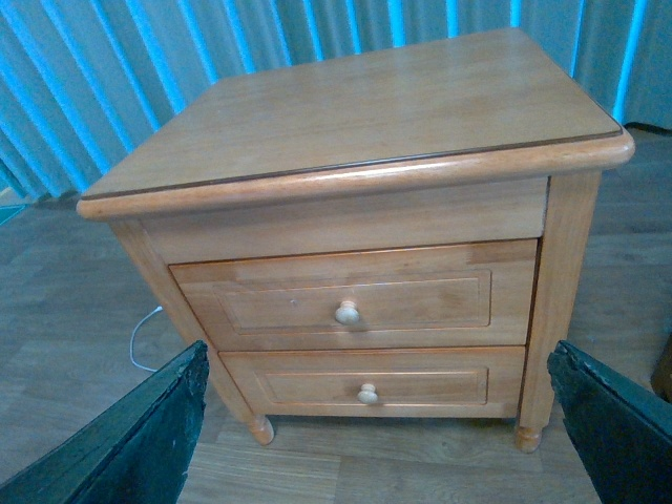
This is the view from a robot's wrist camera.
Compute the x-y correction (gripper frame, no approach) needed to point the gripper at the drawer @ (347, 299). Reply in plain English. The in-plane displacement from the gripper axis to the drawer @ (347, 299) amounts to 0.2 centimetres to the right and 19.4 centimetres down.
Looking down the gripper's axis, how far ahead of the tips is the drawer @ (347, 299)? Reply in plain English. In the gripper's forward direction, the gap from the tips to the drawer @ (347, 299) measures 28.9 centimetres.
